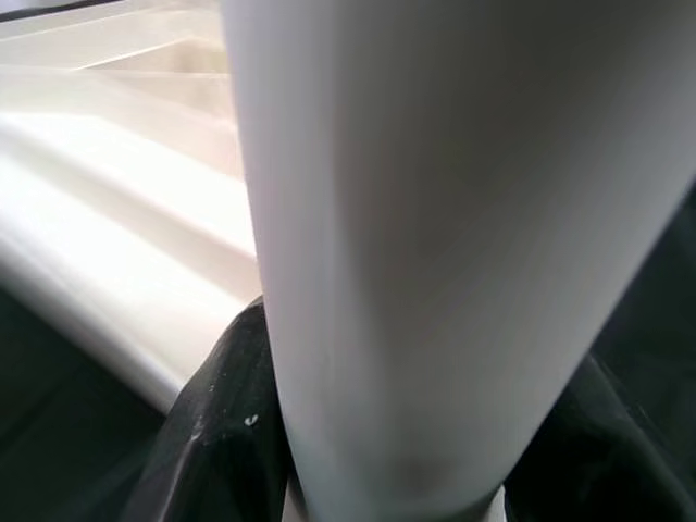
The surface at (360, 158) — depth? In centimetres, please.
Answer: 4.7
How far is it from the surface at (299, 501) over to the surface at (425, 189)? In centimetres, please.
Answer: 5.1
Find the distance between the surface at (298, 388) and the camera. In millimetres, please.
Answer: 57
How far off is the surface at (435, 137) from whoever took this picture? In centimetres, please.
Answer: 4.4
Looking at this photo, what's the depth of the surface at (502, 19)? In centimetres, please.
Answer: 3.8
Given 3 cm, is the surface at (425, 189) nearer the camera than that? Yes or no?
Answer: No
